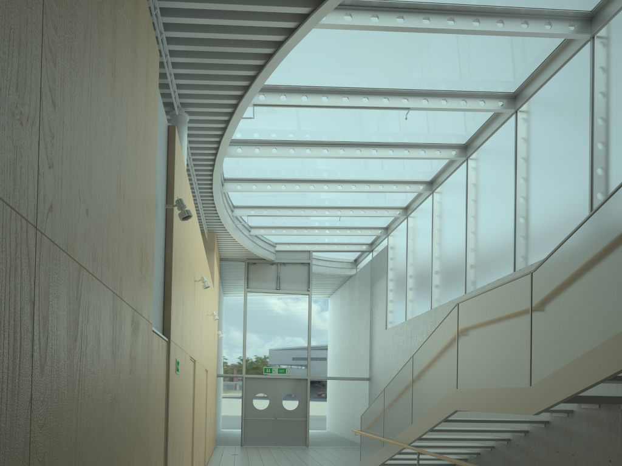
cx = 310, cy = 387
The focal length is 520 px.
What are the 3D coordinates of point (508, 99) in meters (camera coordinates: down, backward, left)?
(-4.36, -7.81, -2.98)

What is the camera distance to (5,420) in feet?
4.80

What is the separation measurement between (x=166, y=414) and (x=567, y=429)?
4.80m

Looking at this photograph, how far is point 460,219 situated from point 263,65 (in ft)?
16.6

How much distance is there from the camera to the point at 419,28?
19.1ft

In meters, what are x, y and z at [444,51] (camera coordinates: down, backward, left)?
(-4.32, -6.63, -1.71)

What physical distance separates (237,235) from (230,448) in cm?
590

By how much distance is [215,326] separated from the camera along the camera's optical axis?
46.0 ft

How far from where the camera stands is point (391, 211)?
12.8m

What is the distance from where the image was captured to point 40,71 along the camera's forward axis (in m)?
1.66

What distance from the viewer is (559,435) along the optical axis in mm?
6560

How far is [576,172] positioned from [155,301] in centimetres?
537

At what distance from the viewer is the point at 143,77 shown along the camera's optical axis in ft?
10.9

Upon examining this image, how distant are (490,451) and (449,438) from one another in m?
1.16

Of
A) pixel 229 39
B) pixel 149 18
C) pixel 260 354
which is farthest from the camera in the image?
pixel 260 354

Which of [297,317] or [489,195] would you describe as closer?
[489,195]

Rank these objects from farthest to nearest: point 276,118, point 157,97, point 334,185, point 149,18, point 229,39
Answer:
point 334,185 → point 276,118 → point 229,39 → point 157,97 → point 149,18

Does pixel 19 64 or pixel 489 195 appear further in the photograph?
pixel 489 195

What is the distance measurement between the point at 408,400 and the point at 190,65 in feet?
16.8

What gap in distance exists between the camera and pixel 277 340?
15814 millimetres

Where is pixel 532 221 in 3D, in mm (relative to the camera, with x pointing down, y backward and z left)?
(-2355, -7333, -3146)

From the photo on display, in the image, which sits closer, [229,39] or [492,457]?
[229,39]

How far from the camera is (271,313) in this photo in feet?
51.8
